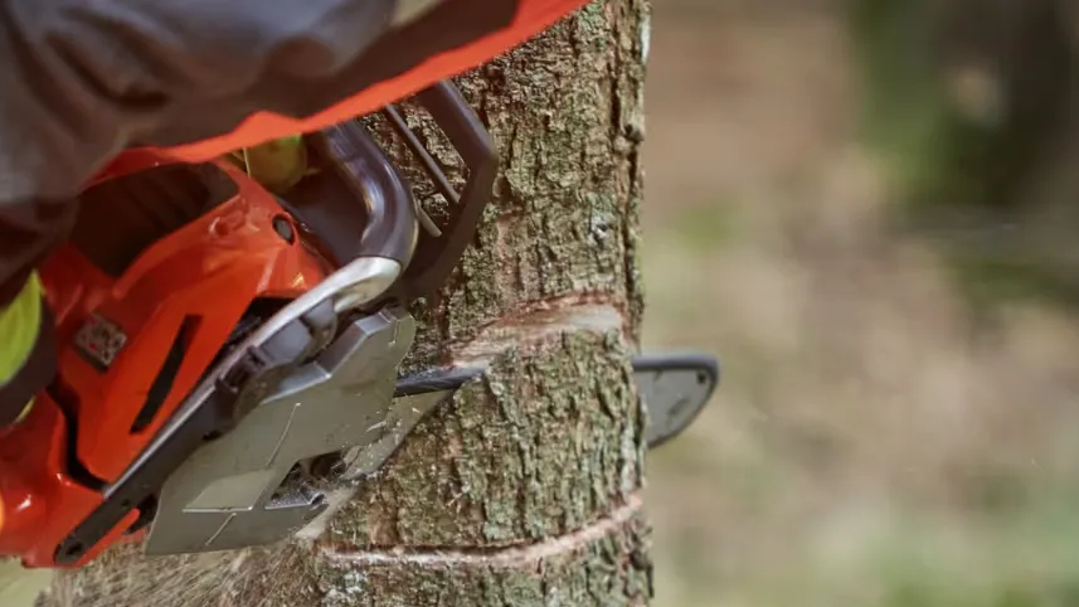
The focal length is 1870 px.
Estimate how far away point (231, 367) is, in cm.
120.6
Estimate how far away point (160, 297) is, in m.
1.22
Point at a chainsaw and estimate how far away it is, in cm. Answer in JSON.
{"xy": [252, 348], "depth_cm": 119.6}
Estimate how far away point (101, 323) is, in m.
1.23
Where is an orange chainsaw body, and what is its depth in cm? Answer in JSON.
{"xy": [139, 329], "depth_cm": 122.8}
